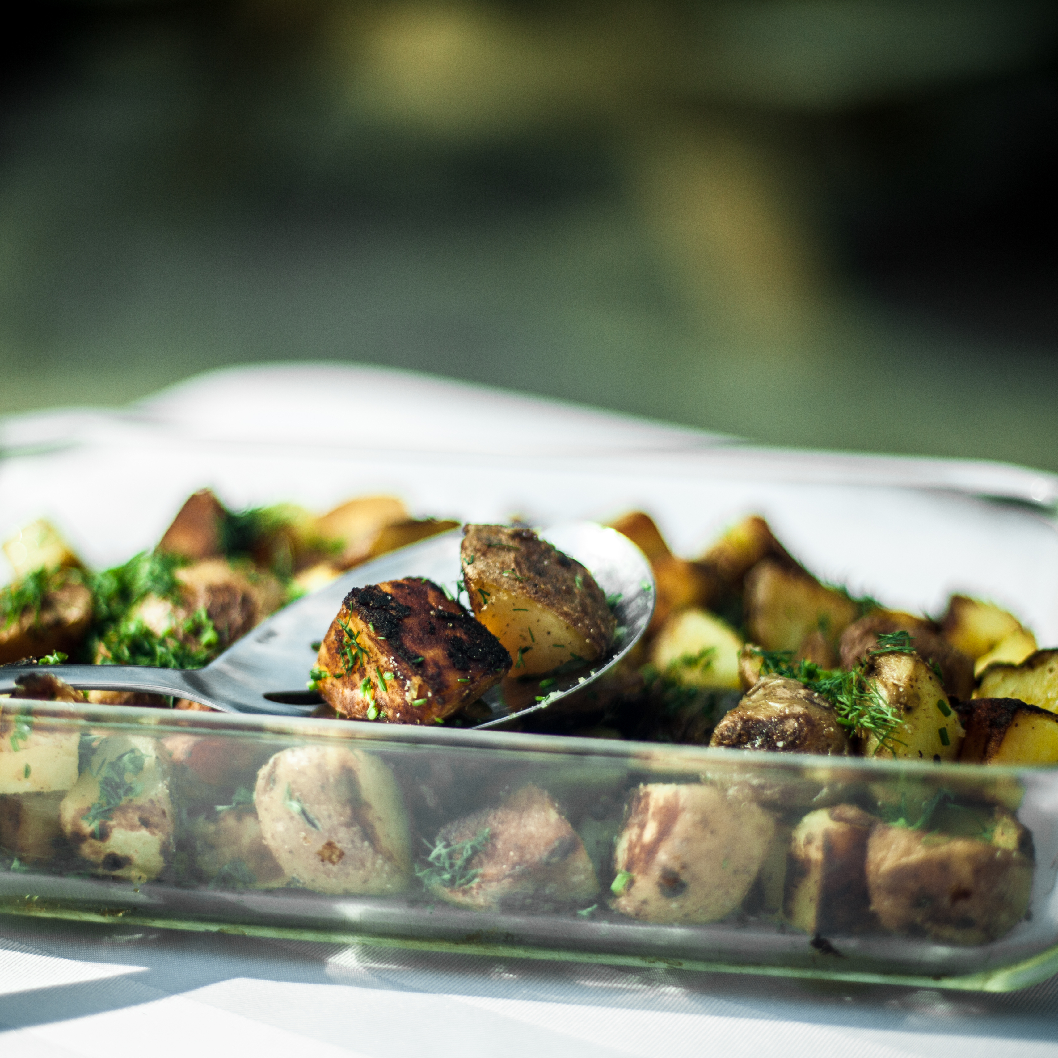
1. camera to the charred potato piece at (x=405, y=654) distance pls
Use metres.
0.266
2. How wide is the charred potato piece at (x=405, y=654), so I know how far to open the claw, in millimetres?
33
